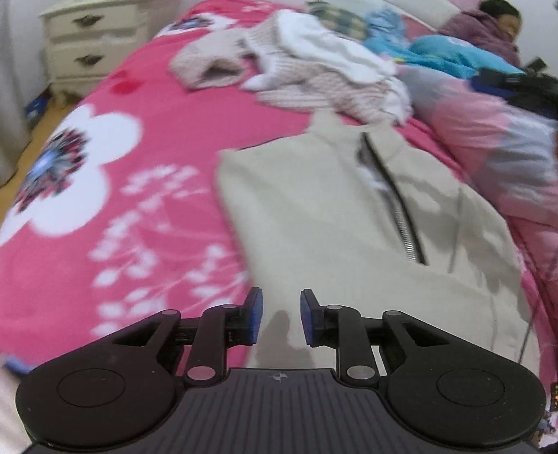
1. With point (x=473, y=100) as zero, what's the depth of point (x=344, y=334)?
-30.4 centimeters
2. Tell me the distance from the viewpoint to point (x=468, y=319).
25.4 centimeters
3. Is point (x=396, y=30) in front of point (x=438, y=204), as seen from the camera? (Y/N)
N
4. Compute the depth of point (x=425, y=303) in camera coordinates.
26.0 centimeters
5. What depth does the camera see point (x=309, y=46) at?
42.7 centimeters
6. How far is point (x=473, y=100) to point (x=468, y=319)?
41.3 centimeters
